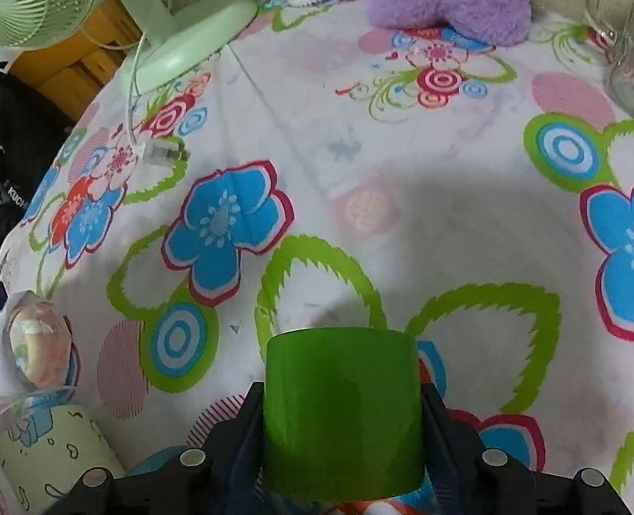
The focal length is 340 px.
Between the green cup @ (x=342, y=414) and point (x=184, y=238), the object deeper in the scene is point (x=184, y=238).
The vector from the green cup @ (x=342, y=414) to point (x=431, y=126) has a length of 148 mm.
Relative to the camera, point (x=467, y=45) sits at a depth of 187 mm.
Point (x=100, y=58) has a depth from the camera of 450 mm.
